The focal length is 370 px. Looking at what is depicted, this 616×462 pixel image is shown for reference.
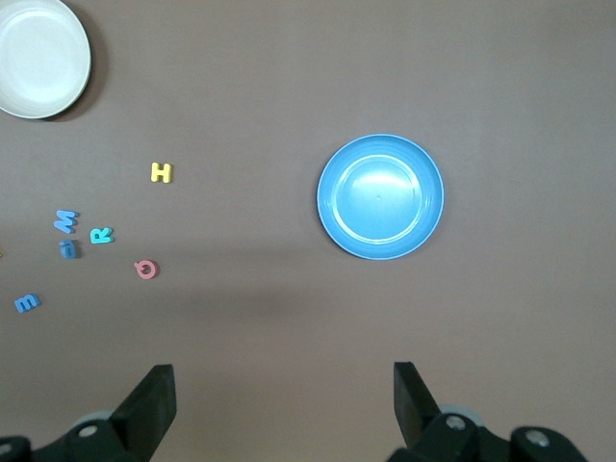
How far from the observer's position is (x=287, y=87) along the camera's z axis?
1.969 ft

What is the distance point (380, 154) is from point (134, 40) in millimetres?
445

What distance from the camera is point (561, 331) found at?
0.611m

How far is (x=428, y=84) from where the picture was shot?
23.15 inches

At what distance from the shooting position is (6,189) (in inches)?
25.24

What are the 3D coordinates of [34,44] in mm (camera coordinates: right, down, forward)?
(-455, -310, 609)

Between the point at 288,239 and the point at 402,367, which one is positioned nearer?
the point at 402,367

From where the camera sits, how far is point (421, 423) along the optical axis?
11.4 centimetres

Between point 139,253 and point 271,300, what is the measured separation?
0.243 m

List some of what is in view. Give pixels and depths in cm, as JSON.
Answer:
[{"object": "blue plate", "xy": [380, 197], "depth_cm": 60.3}]

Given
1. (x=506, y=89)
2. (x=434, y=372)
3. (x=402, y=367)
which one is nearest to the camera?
(x=402, y=367)

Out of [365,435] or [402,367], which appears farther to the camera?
[365,435]

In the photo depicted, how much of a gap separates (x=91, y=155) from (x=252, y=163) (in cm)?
27.7

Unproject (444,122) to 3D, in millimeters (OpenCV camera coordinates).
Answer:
(214, -175, 592)

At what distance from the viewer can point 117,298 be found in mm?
648

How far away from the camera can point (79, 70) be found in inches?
23.91

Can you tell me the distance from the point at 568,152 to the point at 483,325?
0.309m

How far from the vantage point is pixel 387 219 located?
1.987ft
